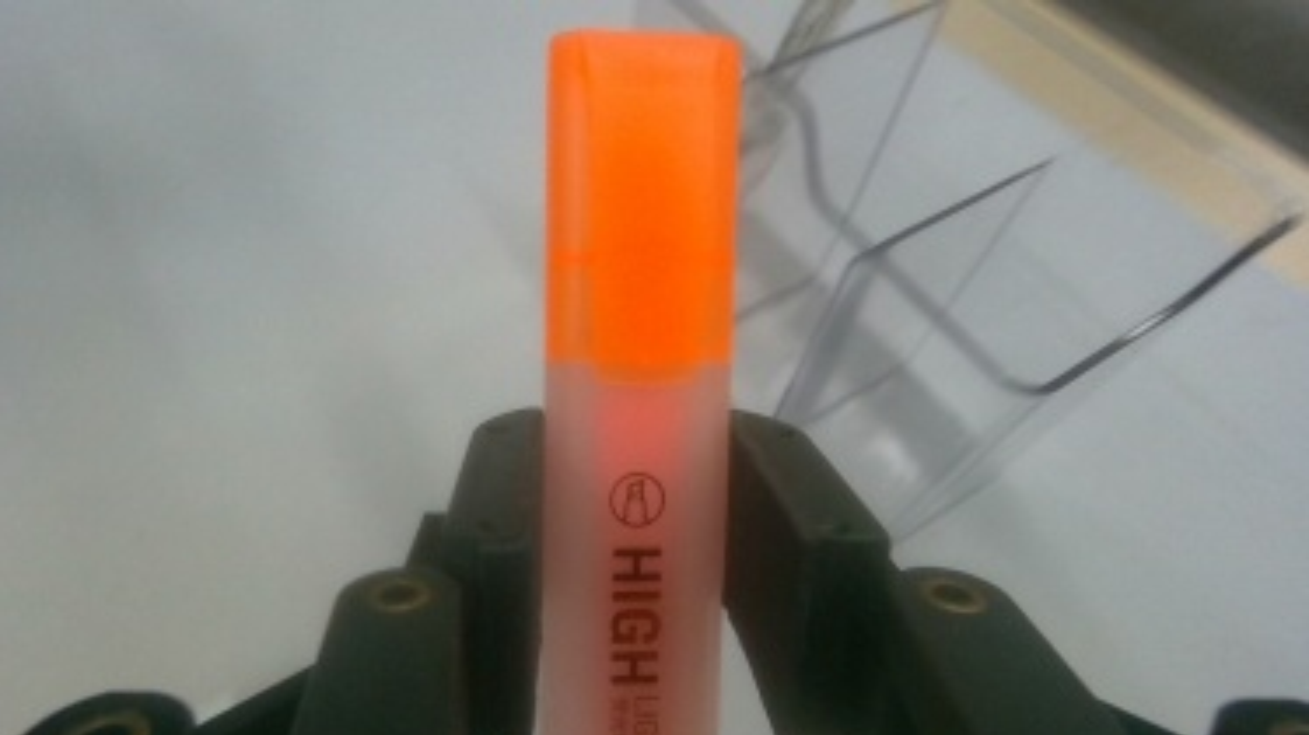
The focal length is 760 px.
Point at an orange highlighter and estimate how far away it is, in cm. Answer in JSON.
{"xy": [642, 155], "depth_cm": 7.1}
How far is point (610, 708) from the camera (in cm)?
8.0
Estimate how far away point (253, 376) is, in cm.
23.3
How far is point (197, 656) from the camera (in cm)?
19.1
